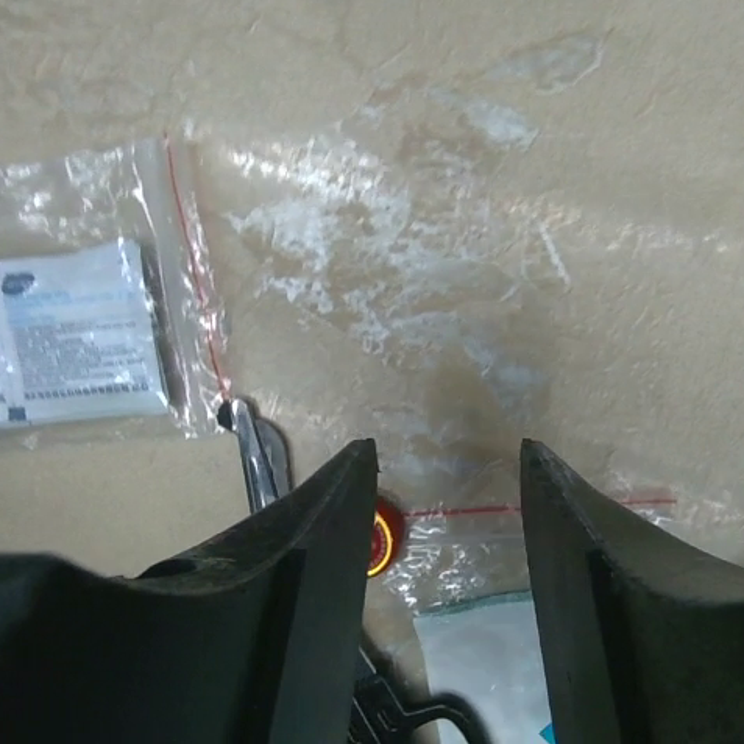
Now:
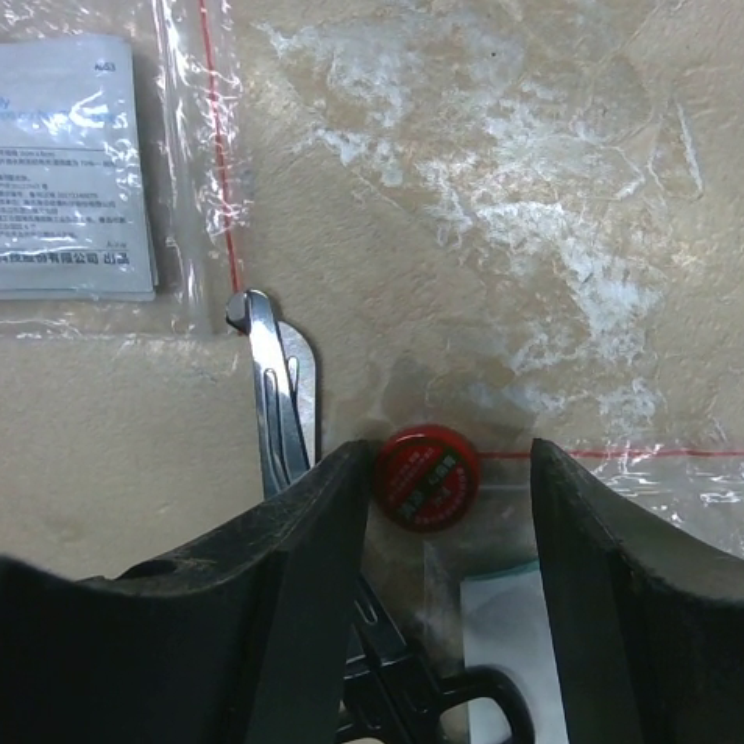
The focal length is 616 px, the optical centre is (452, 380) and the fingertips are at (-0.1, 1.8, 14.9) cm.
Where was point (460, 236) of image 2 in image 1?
[381, 343]
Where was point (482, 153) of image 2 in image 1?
[390, 280]
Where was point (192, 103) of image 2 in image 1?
[182, 273]
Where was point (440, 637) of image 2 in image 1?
[407, 668]
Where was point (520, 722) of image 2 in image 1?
[479, 742]
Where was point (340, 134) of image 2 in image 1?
[285, 280]
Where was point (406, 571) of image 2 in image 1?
[375, 610]
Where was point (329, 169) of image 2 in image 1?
[281, 306]
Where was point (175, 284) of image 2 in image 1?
[181, 400]
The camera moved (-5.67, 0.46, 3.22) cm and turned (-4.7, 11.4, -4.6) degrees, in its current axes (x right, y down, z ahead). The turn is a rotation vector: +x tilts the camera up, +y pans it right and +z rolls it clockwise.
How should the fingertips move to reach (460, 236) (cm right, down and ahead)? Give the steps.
Same point in image 1: (381, 343)
Lens distortion: small
Corrected for the turn = (381, 343) rotated by (4.7, -11.4, 4.6) degrees = (257, 278)
Shift in x = 257 − 460 = -203 px
Pixels from centre = 257 − 452 = -195 px
Depth = (focal length × move right − pixels from centre × move ahead) ÷ shift = (616 × (-5.67) − (-195) × 3.22) ÷ (-203) = (-3492.72 − (-627.9)) ÷ (-203) = -2864.82 ÷ (-203) = 14.1 cm
Right of the camera = (x − centre x) × depth ÷ focal length = (460 − 452) × 14.1 ÷ 616 = 0.2 cm
Down from the camera = (y − centre y) × depth ÷ focal length = (236 − 380) × 14.1 ÷ 616 = -3.3 cm
From the fingertips = (right, down, depth) − fingertips = (0.2, -3.3, 14.1) − (-0.1, 1.8, 14.9) = (0.3, -5.1, -0.8) cm
Would closing now pinch that exact spot? no
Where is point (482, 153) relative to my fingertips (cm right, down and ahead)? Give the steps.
Same point in image 1: (390, 280)
Lens distortion: small
Corrected for the turn = (390, 280) rotated by (4.7, -11.4, 4.6) degrees = (271, 212)
Shift in x = 271 − 482 = -211 px
Pixels from centre = 271 − 452 = -181 px
Depth = (focal length × move right − pixels from centre × move ahead) ÷ shift = (616 × (-5.67) − (-181) × 3.22) ÷ (-211) = (-3492.72 − (-582.82)) ÷ (-211) = -2909.9 ÷ (-211) = 13.8 cm
Right of the camera = (x − centre x) × depth ÷ focal length = (482 − 452) × 13.8 ÷ 616 = 0.7 cm
Down from the camera = (y − centre y) × depth ÷ focal length = (153 − 380) × 13.8 ÷ 616 = -5.1 cm
From the fingertips = (right, down, depth) − fingertips = (0.7, -5.1, 13.8) − (-0.1, 1.8, 14.9) = (0.8, -6.9, -1.1) cm
Would closing now pinch that exact spot? no
